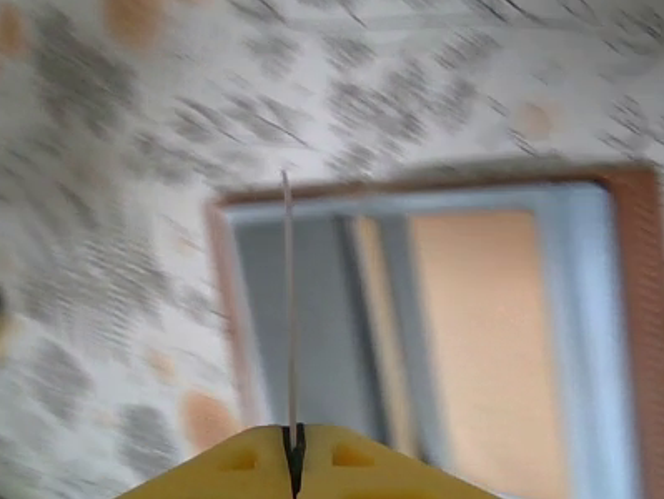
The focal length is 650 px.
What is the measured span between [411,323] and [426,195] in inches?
1.59

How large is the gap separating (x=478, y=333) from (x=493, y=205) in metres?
0.04

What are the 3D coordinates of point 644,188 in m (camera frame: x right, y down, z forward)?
(0.075, -0.015, 0.161)

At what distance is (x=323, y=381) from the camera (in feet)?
0.76

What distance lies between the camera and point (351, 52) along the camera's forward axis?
7.98 inches

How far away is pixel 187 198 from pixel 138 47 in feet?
0.22

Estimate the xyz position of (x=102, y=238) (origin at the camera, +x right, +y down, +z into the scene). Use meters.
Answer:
(-0.114, -0.005, 0.316)

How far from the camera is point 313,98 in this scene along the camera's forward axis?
216mm

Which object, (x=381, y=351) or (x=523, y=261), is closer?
(x=523, y=261)

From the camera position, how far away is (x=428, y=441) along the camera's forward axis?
21.0 centimetres

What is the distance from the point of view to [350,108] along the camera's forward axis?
209 mm

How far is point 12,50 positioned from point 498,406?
293 mm

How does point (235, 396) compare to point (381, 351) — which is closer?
point (381, 351)

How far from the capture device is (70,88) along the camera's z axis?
30.1 centimetres

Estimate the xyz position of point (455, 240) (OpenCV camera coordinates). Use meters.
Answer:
(0.034, -0.003, 0.184)

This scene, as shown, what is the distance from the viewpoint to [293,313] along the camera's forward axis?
0.737 feet

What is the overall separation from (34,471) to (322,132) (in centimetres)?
36.0

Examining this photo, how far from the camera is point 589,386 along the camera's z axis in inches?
6.91

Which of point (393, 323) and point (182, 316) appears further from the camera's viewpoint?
point (182, 316)

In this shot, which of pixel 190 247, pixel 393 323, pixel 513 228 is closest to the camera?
pixel 513 228

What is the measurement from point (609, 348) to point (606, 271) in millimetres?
20

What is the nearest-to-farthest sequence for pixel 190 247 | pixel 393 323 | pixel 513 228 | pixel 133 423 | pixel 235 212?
pixel 513 228 → pixel 393 323 → pixel 235 212 → pixel 190 247 → pixel 133 423

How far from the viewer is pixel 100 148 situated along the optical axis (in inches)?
11.73
